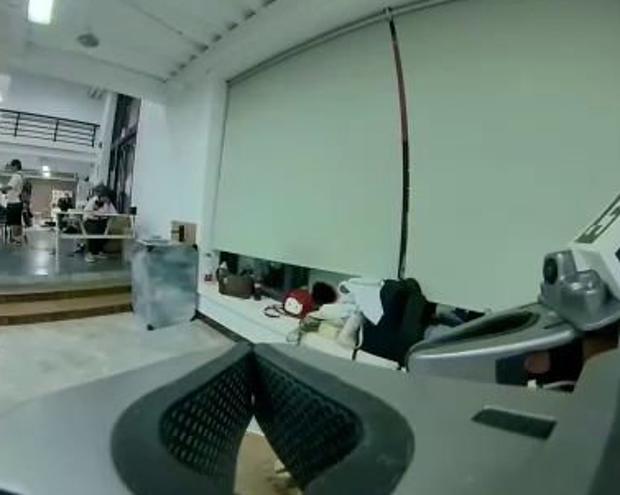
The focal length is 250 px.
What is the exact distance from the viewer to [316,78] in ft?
5.53

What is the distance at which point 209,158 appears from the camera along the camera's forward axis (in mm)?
2195

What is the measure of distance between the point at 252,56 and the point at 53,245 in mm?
4339

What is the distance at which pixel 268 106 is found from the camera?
194.9cm

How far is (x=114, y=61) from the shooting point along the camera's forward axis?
1.79m

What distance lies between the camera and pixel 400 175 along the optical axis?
1.48 meters

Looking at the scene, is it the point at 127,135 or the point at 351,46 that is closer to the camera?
the point at 351,46

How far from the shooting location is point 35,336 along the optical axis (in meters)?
1.16

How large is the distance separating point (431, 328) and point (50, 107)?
20.457 feet

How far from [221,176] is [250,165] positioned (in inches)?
16.53

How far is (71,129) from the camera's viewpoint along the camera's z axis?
2.83 m

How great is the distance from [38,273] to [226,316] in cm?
232.9

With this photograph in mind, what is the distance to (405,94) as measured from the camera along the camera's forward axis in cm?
138.7

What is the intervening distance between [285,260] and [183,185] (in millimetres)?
1480

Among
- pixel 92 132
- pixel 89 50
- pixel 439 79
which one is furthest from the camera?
pixel 92 132

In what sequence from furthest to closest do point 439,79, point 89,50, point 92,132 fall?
1. point 92,132
2. point 89,50
3. point 439,79

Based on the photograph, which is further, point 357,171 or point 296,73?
point 296,73

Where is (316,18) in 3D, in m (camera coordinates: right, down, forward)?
(0.147, -1.667, 1.431)

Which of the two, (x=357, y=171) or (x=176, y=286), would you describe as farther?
(x=176, y=286)

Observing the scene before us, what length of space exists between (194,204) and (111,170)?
114.64 inches

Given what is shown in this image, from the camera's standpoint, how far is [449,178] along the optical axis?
1329mm

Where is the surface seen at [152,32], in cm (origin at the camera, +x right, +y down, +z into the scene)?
(-138.4, -206.9, 152.0)

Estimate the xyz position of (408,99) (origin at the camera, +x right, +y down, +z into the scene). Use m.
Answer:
(0.645, -0.882, 1.385)
